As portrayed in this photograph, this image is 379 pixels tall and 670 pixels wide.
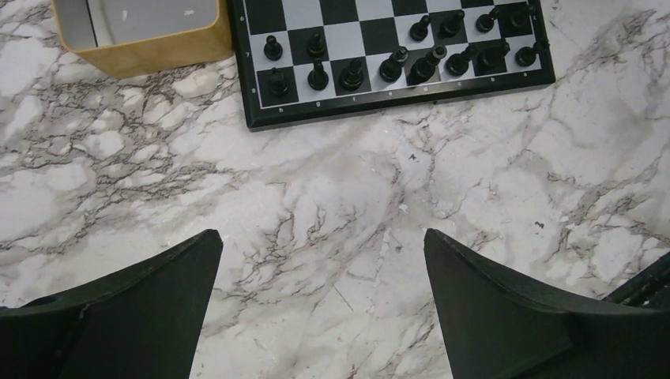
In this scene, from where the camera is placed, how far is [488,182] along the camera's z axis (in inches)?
12.53

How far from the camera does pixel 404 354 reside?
304 mm

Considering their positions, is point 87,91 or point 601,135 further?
point 601,135

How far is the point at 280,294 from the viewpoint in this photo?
0.978 feet

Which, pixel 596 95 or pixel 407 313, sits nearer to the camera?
pixel 407 313

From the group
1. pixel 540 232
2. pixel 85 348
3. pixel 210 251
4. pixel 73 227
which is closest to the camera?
pixel 85 348

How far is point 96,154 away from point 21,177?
63mm

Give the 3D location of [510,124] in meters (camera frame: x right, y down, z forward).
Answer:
(0.163, -0.066, 0.323)

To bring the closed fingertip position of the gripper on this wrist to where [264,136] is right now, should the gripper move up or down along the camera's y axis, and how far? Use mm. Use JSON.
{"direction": "up", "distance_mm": 70}

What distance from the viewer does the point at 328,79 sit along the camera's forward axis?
11.51 inches

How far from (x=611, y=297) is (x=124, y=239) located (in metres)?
0.449

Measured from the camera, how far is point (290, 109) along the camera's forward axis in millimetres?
289

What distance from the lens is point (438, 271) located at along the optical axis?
5.13 inches

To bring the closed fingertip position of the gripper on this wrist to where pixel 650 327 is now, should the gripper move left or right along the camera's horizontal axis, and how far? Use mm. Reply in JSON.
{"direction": "right", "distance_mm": 49}

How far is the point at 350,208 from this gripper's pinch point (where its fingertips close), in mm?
159

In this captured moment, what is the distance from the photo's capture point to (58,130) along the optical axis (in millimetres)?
289

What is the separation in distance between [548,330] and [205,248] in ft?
0.366

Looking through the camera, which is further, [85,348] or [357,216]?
[357,216]

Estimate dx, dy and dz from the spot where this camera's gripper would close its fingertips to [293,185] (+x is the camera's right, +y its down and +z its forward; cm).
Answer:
(-3.2, -2.6, 15.4)

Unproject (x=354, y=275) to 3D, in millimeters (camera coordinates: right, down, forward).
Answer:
(14, 73, 304)

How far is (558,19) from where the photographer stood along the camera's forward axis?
1.088ft

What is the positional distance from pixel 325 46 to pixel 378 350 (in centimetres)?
27.1

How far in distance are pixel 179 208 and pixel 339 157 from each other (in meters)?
0.146

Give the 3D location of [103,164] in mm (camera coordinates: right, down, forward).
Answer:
(-202, -25, 291)

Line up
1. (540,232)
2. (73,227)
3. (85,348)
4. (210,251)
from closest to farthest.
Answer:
(85,348)
(210,251)
(73,227)
(540,232)

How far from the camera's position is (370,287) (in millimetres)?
305

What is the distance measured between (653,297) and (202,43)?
46.8 centimetres
